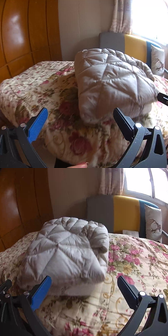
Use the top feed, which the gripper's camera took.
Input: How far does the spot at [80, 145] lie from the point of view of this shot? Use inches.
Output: Relative to the camera, the spot at [80, 145] sits at a depth of 5.9in.
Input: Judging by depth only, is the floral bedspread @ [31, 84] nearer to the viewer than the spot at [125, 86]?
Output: No
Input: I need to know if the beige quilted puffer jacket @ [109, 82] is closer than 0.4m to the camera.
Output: Yes
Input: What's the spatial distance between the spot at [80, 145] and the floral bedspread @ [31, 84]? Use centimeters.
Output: From the spot at [80, 145] to the floral bedspread @ [31, 84] it is 37.9cm.
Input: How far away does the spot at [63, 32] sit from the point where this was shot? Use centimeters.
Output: From the viewpoint of this photo, the spot at [63, 32] is 131.4cm away.
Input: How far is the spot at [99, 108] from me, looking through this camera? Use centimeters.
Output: Looking through the camera, the spot at [99, 108] is about 16.3cm away.
